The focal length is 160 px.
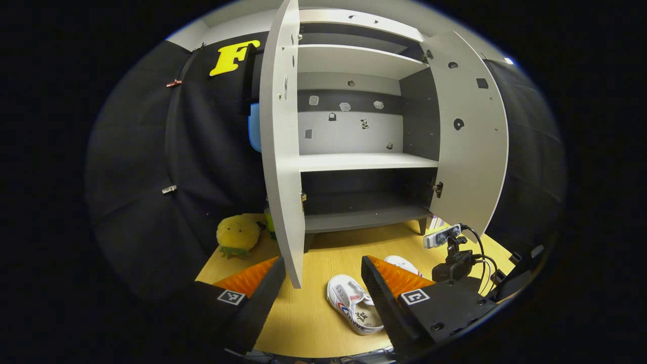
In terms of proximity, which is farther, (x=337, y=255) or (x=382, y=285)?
(x=337, y=255)

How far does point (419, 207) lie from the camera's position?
0.522 meters

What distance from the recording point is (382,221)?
464 mm

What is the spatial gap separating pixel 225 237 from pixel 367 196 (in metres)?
0.563

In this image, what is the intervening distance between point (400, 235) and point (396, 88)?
75.3cm

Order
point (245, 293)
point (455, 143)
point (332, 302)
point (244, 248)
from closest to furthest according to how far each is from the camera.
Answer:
1. point (245, 293)
2. point (332, 302)
3. point (455, 143)
4. point (244, 248)

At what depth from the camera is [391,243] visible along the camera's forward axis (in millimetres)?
509

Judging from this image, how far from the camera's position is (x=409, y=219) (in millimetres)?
468

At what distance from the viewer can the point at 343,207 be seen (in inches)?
22.34

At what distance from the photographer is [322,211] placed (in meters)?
0.543

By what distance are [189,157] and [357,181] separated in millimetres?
879

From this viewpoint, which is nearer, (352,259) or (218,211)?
(352,259)

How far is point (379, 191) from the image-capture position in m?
0.693

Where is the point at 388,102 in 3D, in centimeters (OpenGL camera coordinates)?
(30.7, 42.5, -62.1)

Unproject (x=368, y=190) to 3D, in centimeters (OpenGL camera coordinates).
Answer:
(20.9, -3.9, -70.6)

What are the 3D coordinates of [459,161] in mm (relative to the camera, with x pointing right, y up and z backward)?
(397, 72, -341)

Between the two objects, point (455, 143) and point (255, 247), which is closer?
point (455, 143)

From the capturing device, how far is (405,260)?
1.262ft

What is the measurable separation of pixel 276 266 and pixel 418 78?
777 millimetres

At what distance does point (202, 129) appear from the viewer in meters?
0.624

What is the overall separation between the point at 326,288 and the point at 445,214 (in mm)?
439

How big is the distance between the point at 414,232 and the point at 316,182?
0.478 m

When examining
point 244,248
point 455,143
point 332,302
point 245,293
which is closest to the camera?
point 245,293
